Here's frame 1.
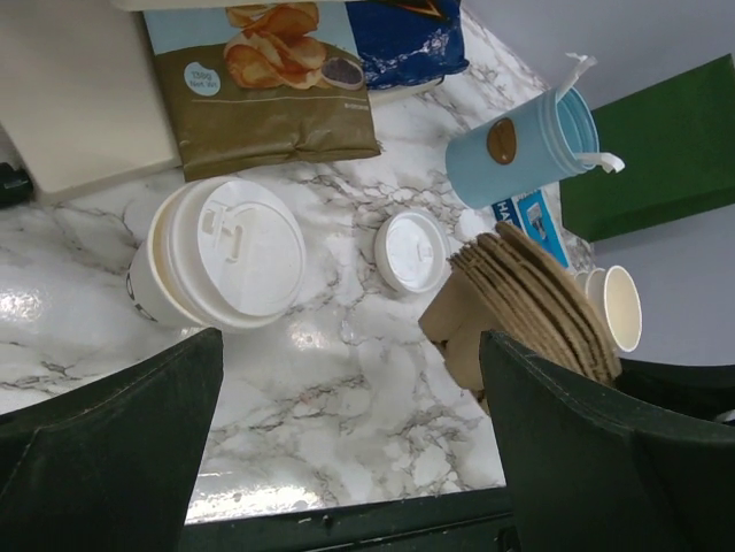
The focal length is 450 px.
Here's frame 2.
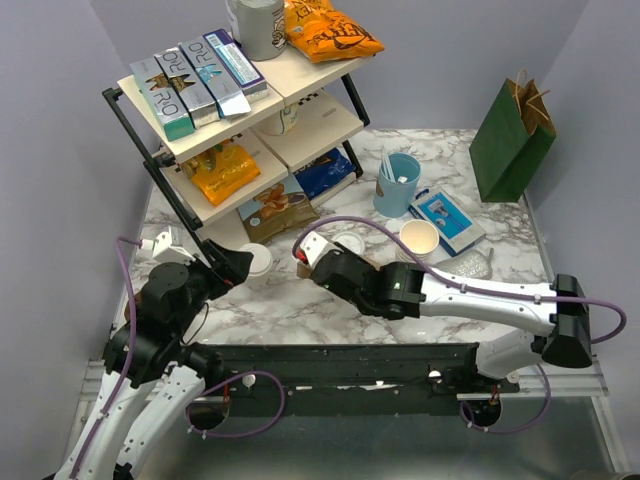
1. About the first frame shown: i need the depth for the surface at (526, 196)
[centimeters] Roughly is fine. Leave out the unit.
67
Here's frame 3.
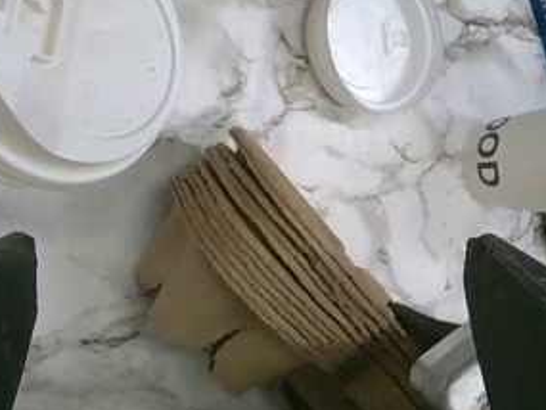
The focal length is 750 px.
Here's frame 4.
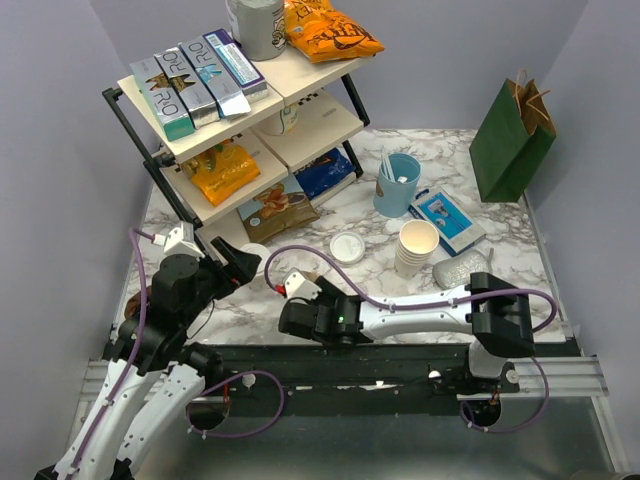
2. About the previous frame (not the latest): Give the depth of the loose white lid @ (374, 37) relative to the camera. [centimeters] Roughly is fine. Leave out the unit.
45
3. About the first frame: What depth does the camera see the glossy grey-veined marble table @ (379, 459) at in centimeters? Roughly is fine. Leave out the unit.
44
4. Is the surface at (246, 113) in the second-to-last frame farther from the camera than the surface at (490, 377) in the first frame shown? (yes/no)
Yes
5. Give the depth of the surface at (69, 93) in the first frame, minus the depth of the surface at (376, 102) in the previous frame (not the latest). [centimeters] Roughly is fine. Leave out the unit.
-16
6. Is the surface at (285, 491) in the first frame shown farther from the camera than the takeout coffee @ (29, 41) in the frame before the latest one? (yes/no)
Yes
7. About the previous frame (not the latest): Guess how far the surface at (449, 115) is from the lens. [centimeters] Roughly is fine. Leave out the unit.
53
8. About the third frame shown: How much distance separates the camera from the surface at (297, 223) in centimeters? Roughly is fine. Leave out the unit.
33
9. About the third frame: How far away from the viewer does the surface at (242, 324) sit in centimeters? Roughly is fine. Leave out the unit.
35
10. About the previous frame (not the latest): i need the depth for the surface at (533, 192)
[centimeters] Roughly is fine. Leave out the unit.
50
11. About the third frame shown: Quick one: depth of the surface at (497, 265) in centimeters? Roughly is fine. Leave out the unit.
13
